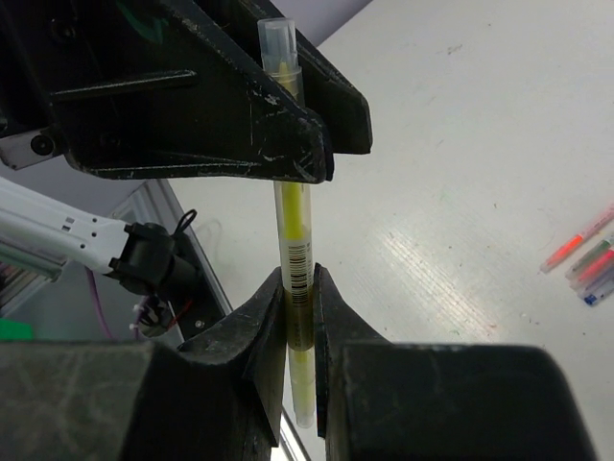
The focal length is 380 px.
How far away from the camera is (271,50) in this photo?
0.08 metres

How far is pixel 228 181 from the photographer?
681 millimetres

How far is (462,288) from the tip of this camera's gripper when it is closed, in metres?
0.34

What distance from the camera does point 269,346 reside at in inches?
2.85

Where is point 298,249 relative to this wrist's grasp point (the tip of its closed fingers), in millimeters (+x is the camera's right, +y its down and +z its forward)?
(1, -13, -40)

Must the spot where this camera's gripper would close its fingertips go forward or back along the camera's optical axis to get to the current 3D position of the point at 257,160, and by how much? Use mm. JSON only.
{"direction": "back", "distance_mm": 63}

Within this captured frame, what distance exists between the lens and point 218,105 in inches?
3.34

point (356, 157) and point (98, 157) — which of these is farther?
point (356, 157)

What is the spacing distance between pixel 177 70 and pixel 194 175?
2.6 centimetres

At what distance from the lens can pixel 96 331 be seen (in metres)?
0.64

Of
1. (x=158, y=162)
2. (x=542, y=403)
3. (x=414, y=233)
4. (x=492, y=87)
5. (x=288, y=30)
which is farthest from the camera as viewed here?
(x=492, y=87)

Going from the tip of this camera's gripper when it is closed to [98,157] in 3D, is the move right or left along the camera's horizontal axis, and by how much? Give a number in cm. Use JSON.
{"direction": "left", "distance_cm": 6.0}

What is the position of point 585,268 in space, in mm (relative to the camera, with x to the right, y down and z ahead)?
(285, 42, 391)

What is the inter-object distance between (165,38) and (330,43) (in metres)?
0.73

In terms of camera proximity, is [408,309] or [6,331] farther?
[6,331]

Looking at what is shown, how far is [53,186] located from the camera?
0.69m

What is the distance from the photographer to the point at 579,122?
1.524 feet

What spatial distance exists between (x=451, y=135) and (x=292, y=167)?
50.7 cm

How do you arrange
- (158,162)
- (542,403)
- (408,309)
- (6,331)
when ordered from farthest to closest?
1. (6,331)
2. (408,309)
3. (158,162)
4. (542,403)

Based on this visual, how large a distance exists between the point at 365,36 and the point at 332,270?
18.43 inches

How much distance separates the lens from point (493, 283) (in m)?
0.42

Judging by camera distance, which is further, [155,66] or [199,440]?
[155,66]

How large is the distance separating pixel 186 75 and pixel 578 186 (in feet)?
1.58

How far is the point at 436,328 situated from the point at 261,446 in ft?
1.27

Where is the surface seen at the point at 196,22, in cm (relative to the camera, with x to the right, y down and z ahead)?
(-2.5, -4.4, 7.9)

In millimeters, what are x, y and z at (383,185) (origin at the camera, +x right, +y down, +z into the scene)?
(99, -61, 541)

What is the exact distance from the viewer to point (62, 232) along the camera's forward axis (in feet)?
1.40
